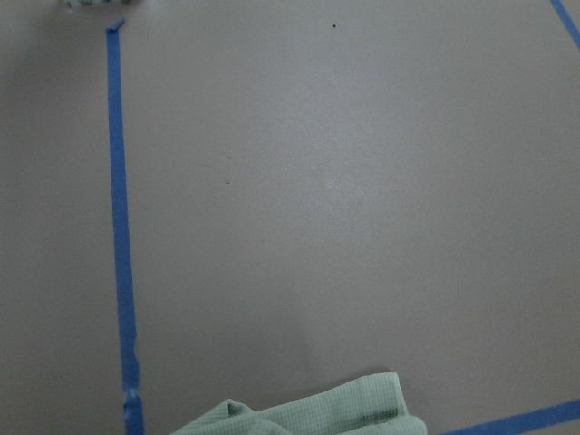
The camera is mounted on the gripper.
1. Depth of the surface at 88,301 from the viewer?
roughly 0.259 m
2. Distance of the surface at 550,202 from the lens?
roughly 0.304 m
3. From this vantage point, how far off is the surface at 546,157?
roughly 0.320 m
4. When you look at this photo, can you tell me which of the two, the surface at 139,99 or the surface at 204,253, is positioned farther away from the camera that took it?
the surface at 139,99
